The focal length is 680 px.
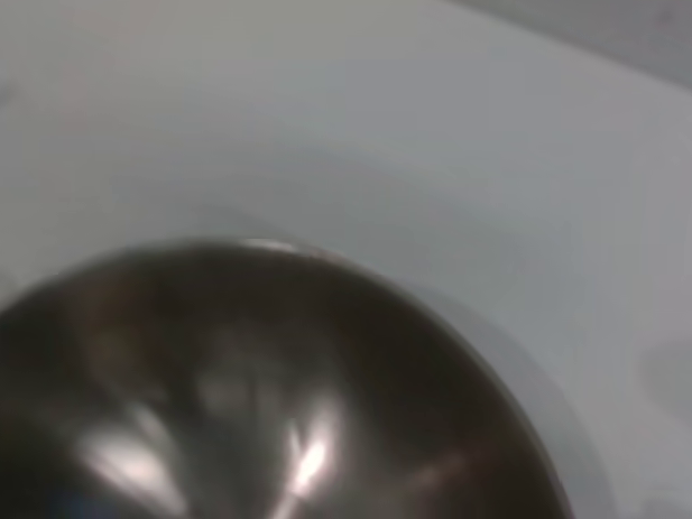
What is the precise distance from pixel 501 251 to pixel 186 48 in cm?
20.5

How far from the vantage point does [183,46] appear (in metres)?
0.378

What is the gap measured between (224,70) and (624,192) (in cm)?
21.6

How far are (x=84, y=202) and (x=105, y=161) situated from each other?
0.025 m

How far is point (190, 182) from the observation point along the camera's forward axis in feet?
1.115

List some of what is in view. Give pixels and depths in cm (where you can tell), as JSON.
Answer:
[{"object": "tabletop", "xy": [324, 100], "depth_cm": 36.0}, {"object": "bowl", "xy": [246, 404]}]

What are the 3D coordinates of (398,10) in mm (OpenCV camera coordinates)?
(30, -140, 383)

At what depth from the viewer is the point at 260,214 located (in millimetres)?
331

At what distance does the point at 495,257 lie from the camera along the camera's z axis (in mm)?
316

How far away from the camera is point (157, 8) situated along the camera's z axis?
39.0 centimetres

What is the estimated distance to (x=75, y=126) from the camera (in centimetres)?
35.9

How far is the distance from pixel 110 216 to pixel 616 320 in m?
0.241

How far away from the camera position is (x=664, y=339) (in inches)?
11.73

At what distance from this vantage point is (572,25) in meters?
0.383

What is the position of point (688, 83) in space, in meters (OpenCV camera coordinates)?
(0.184, -0.095, 0.367)
